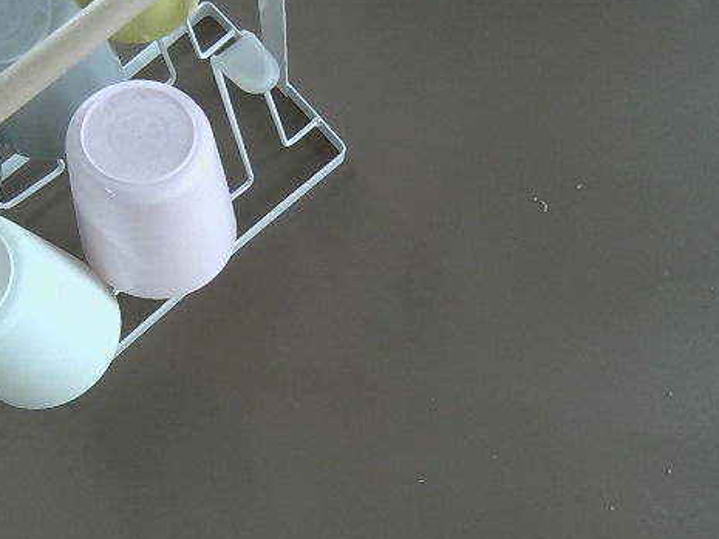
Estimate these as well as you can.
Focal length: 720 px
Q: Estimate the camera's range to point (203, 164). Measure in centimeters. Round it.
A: 29 centimeters
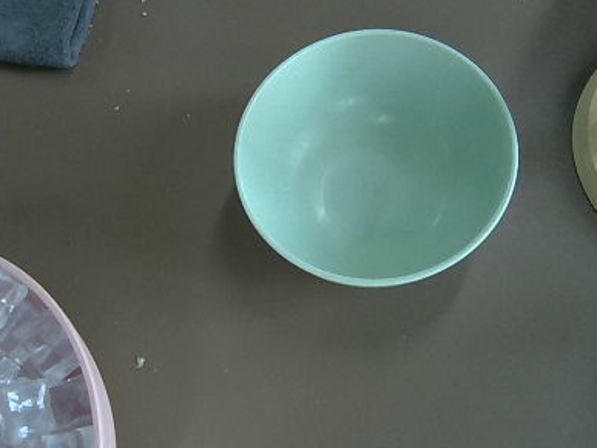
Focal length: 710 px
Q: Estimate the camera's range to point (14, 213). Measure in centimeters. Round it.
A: 42 centimeters
